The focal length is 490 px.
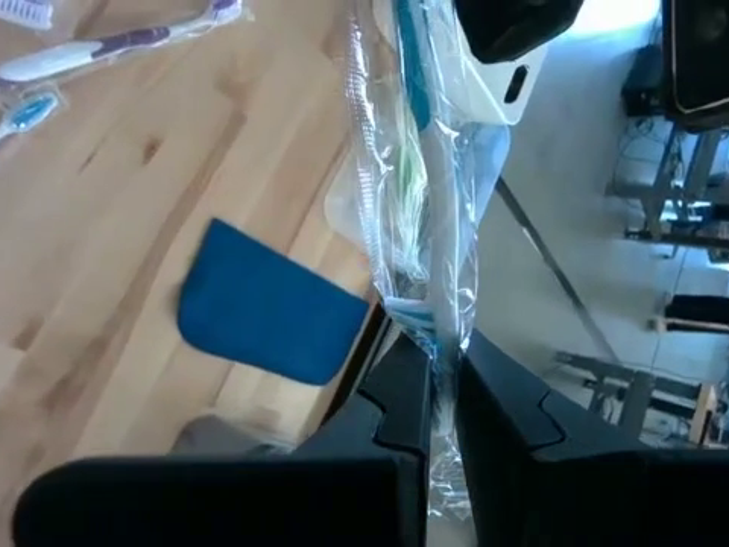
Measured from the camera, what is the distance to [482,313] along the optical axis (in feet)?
7.488

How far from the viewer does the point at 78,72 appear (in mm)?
319

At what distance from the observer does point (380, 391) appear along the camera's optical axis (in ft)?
0.245

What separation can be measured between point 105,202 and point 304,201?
164 mm

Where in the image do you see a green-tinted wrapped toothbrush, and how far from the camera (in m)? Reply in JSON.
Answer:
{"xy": [406, 167], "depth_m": 0.102}

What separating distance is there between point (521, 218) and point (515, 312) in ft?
1.592

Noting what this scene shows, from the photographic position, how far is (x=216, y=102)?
383 millimetres

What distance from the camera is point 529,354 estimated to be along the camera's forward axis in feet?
8.831

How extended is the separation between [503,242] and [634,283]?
206.2 centimetres

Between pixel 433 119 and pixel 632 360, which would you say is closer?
pixel 433 119

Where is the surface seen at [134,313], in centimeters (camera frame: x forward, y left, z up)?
(36.8, 16.4, -2.9)

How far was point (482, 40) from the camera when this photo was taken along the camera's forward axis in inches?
7.10

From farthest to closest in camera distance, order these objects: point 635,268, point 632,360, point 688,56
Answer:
1. point 632,360
2. point 635,268
3. point 688,56

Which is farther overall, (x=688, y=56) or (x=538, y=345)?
(x=538, y=345)

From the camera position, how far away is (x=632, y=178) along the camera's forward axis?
307.9 centimetres

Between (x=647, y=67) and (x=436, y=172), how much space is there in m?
3.686

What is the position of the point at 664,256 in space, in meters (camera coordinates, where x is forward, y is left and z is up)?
(4.072, -2.598, 0.151)

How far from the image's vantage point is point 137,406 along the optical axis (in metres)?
0.382
